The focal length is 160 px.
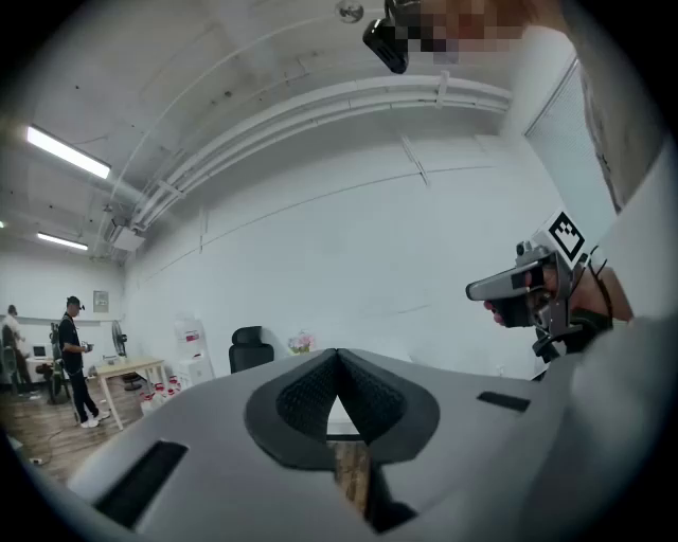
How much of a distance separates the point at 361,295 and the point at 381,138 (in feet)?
5.160

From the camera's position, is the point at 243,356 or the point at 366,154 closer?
the point at 243,356

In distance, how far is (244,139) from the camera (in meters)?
1.080

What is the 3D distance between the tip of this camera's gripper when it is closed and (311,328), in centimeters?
118.1

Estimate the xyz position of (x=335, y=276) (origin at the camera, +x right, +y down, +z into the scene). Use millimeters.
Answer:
(-15, 46, 1216)

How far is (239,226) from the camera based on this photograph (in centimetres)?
150.3

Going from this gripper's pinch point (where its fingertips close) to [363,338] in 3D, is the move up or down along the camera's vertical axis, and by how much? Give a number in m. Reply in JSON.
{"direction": "down", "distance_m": 0.443}

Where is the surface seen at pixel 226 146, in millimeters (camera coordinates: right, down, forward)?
(-1056, -1186, 1104)

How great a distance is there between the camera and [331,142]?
142.5 cm

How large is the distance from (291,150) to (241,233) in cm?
108.3

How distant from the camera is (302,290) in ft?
4.130

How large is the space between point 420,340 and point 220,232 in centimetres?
220.9

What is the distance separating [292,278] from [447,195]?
1.483 m

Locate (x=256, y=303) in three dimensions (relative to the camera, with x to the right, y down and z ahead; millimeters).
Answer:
(-724, 293, 1336)

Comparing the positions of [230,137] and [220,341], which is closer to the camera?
[230,137]

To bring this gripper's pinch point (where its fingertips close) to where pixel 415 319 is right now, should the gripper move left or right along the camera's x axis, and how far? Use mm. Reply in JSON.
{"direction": "right", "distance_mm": 557}

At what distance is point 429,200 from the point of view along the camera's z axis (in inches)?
44.91

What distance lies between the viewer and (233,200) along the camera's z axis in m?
1.593

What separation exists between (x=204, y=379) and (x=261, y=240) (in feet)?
5.360

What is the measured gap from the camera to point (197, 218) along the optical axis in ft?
5.634

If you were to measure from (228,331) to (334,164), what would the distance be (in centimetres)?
195.9

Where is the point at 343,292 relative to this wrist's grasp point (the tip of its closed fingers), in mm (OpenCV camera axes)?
(41, 111, 1078)

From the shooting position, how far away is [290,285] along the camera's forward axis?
1287mm

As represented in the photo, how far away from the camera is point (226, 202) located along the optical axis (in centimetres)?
161.9

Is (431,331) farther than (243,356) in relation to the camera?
No
